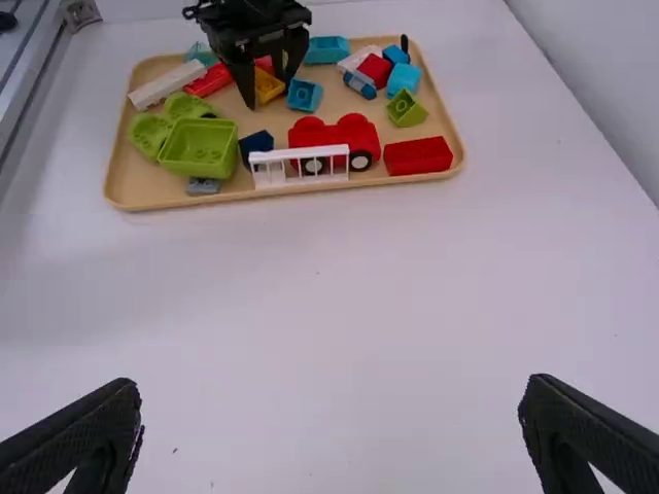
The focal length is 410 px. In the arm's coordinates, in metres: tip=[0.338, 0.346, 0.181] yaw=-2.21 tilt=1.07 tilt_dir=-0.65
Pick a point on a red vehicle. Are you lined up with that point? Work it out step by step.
Red vehicle: at (353, 131)
Going straight down, the gripper lands at: (334, 487)
Error right in the picture ≈ 0.024 m
Error up in the picture ≈ 0.321 m
Picture right, in the arm's axes = (cos(yaw), sin(yaw)) = (cos(-2.21), sin(-2.21)) = (-0.597, -0.803)
Picture up, in the arm's axes = (-sin(yaw), cos(yaw)) = (0.803, -0.597)
Move = error right * picture right + error up * picture up = 0.024 * (-0.597, -0.803) + 0.321 * (0.803, -0.597) = (0.243, -0.211) m
Goal = tip + move = (0.338, 0.346) + (0.243, -0.211) = (0.581, 0.135) m
Distance to move = sqrt(0.243^2 + (-0.211)^2) = 0.322 m
Lined up (within 0.02 m)? 0.322 >= 0.02, so no
